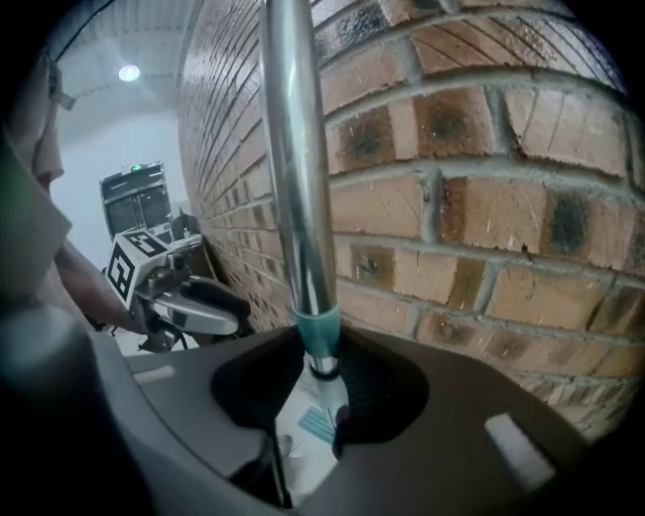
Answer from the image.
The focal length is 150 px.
Prompt: How far is the mop handle near [298, 180] from me, looking through this camera?
Response: around 52 millimeters

Prompt: For the spot at pixel [383, 179] and the spot at pixel [404, 343], whose distance to the camera is larger?
Response: the spot at pixel [383, 179]

Prompt: The spot at pixel [365, 180] is how far from the mop handle near [298, 180]?
Response: around 96 millimeters

Prompt: What's the straight distance from the spot at pixel [449, 201] over to the spot at pixel [404, 343]?
Response: around 99 millimeters

Prompt: The spot at pixel [365, 180] or the spot at pixel [231, 171], farther from camera?
Response: the spot at pixel [231, 171]

Prompt: The spot at pixel [449, 201] vs the spot at pixel [369, 319], which is nearer the lens?
Response: the spot at pixel [449, 201]

Prompt: Please give distance of the spot at pixel [231, 171] from the spot at pixel [369, 319].
Response: around 451 millimeters

